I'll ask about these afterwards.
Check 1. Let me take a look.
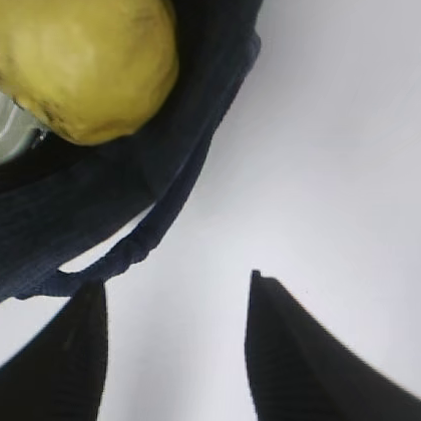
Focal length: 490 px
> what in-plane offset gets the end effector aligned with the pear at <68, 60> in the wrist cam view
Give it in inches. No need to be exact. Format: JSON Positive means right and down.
{"right_in": -1, "down_in": -2}
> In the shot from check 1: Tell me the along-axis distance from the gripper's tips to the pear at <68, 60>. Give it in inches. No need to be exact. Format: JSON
{"answer_in": 2}
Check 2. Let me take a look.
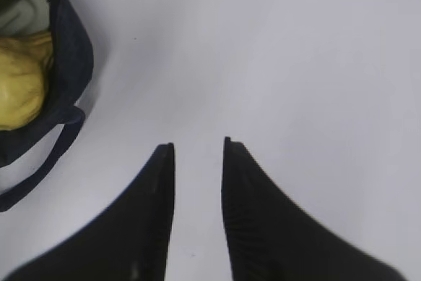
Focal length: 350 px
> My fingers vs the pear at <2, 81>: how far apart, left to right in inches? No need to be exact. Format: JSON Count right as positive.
{"right_in": -5}
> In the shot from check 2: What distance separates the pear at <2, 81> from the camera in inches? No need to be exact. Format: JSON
{"answer_in": 10}
